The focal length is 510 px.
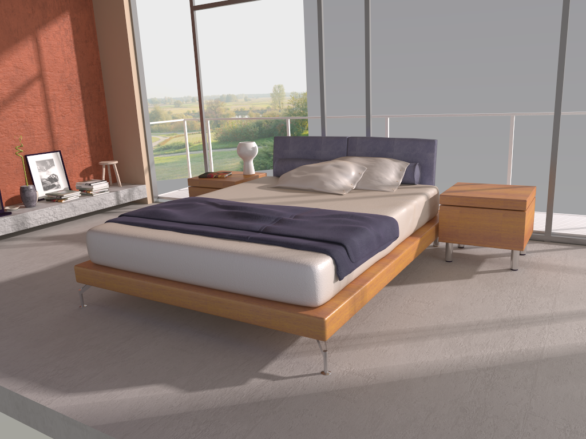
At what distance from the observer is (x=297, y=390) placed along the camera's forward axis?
2.46m

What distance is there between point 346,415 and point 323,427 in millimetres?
134

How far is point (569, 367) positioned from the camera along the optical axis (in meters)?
2.54

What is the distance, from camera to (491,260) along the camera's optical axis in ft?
13.5

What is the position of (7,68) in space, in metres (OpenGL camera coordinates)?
(-3.22, 1.71, -5.72)

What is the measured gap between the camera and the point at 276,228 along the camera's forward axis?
307cm

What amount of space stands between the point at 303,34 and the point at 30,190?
20709 mm

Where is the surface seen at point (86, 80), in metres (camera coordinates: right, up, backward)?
(-2.68, 1.81, -6.60)

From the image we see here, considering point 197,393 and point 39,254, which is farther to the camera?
point 39,254

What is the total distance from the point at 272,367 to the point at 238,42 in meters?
22.6

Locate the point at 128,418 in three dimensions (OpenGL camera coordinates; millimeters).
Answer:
(-748, -904, -2307)

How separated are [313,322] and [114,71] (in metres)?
5.39

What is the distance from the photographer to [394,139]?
180 inches

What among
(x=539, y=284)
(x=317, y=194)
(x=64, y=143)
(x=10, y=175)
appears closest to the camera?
(x=539, y=284)

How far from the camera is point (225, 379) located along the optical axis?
258 centimetres

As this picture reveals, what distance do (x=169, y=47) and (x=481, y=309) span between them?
2183cm

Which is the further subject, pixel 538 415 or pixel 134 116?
pixel 134 116

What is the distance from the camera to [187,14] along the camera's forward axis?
879 inches

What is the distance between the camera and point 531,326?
2.98 meters

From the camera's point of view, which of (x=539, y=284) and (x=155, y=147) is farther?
(x=155, y=147)

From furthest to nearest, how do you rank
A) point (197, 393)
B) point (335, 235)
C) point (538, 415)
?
point (335, 235), point (197, 393), point (538, 415)

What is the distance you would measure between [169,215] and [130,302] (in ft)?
2.27

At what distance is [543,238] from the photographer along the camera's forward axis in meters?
4.51
